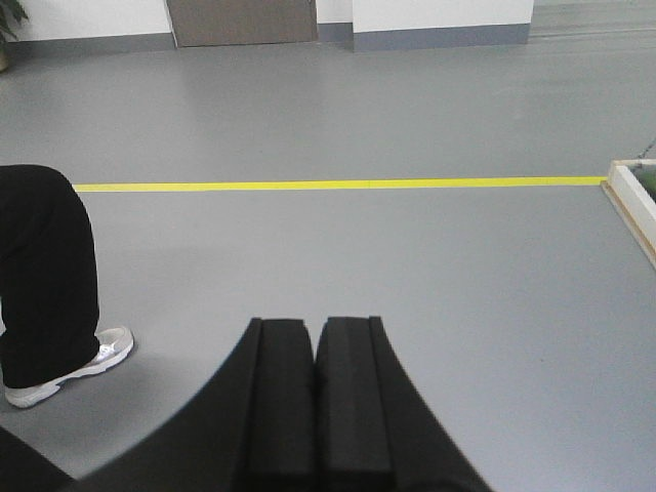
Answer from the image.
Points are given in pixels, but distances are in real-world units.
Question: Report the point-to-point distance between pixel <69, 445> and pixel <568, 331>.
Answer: 3.7 ft

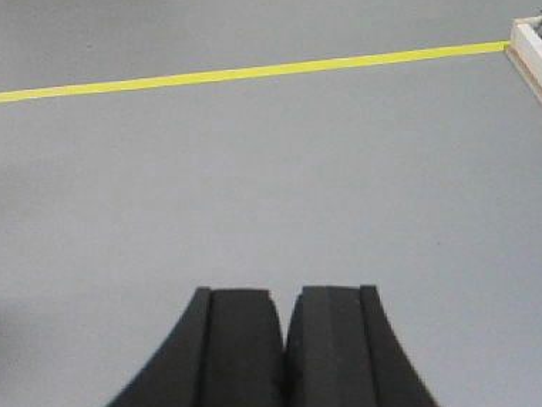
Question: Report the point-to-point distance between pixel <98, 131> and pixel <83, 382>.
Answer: 2.5 ft

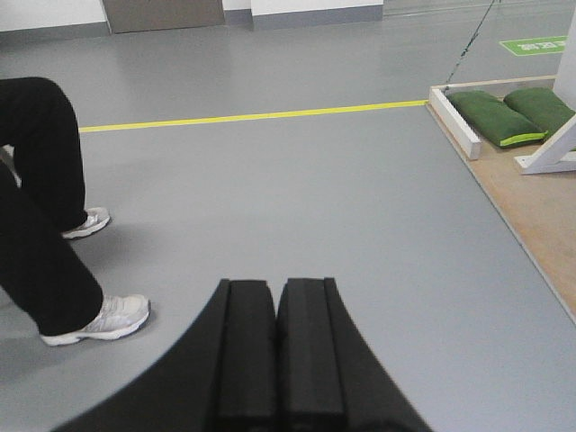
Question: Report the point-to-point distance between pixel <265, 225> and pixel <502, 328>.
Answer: 2.5 ft

